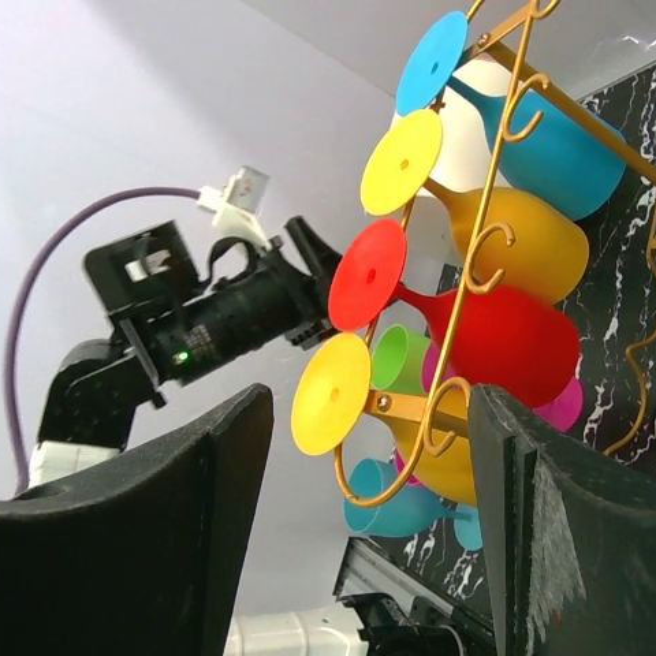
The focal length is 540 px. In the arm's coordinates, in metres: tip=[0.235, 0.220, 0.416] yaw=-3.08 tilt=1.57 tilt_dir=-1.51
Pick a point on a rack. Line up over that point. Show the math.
Rack: pixel (418, 407)
Going straight down, the gripper lands: right of the image
Error right in the image ≈ -0.066 m
Error up in the image ≈ 0.052 m
Image right, in the arm's axes = (cos(yaw), sin(yaw)) = (cos(-3.08), sin(-3.08)) = (-0.998, -0.062)
Image up, in the arm's axes = (-sin(yaw), cos(yaw)) = (0.062, -0.998)
Move = error right · image right + error up · image up = -0.066 · (-0.998, -0.062) + 0.052 · (0.062, -0.998) = (0.069, -0.048) m
New position = tip + move = (0.235, 0.220) + (0.069, -0.048) = (0.304, 0.172) m
Length of the move = √(0.069² + (-0.048)²) = 0.084 m
Already lined up (within 0.02 m)? 0.084 ≥ 0.02, so no
